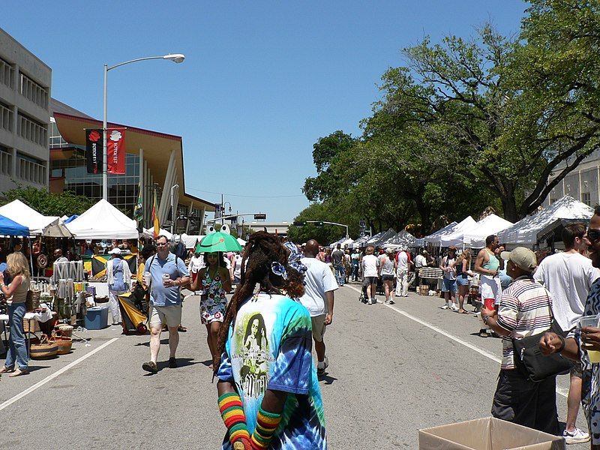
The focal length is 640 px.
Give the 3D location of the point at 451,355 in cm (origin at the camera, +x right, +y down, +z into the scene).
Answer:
(246, 212, 1041)

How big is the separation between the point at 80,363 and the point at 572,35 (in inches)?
586

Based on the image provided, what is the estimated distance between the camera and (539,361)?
4461 mm

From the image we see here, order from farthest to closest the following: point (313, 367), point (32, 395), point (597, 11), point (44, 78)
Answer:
1. point (44, 78)
2. point (597, 11)
3. point (32, 395)
4. point (313, 367)

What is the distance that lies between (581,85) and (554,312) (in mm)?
13448

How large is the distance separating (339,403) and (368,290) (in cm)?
1406

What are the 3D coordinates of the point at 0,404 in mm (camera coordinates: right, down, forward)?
(-3399, 2037, 7297)

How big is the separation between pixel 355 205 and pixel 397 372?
125ft

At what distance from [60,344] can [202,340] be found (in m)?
2.74

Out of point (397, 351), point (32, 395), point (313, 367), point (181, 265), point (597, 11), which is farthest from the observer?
point (597, 11)

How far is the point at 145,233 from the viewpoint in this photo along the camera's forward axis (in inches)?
1067

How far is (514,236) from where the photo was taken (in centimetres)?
1950

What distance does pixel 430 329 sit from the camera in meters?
14.0

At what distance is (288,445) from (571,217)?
55.7 ft

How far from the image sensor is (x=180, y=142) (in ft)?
185

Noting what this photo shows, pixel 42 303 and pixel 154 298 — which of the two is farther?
pixel 42 303

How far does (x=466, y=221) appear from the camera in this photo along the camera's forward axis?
1003 inches

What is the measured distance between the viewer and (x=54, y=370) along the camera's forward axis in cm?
936

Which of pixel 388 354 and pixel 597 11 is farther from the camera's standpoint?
pixel 597 11

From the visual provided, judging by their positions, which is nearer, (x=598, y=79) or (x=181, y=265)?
(x=181, y=265)

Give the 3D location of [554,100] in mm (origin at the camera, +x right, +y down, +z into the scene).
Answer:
(7217, -3518, 18234)

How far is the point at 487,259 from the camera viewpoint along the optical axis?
11.8 metres

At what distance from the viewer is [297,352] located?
2.66 meters
